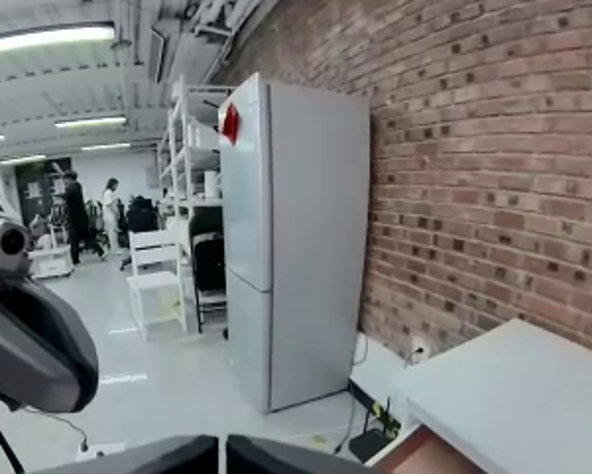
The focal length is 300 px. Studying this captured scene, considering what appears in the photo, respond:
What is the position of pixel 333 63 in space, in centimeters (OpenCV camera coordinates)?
(23.9, -97.0, 164.2)

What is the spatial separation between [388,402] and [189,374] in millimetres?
1155

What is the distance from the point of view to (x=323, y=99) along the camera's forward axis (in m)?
1.247

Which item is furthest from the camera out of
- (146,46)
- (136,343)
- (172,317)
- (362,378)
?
(146,46)

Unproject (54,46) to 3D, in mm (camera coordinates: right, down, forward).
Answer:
(-2488, -2304, 2415)

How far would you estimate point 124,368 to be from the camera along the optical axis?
5.149 ft

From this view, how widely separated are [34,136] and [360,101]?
531.5cm

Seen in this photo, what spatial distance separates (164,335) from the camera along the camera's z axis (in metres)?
2.072

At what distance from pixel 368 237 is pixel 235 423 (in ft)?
3.760

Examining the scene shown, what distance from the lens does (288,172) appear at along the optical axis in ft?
3.951

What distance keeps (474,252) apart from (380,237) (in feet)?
1.587

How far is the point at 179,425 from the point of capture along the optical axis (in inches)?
46.53

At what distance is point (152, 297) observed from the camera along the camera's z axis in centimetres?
244.5

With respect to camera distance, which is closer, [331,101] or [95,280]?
[331,101]

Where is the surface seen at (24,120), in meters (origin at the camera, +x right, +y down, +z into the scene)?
(-4.349, -2.219, 3.636)

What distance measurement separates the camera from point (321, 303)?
4.545 feet

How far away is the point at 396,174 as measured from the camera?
136.0cm

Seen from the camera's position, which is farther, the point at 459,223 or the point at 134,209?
the point at 134,209

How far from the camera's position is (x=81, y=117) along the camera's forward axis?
4210mm

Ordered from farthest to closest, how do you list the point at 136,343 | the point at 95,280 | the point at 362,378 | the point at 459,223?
the point at 95,280 → the point at 136,343 → the point at 362,378 → the point at 459,223

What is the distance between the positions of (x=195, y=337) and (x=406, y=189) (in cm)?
174.9

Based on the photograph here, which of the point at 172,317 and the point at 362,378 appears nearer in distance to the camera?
the point at 362,378

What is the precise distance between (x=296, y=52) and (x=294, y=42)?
86 mm
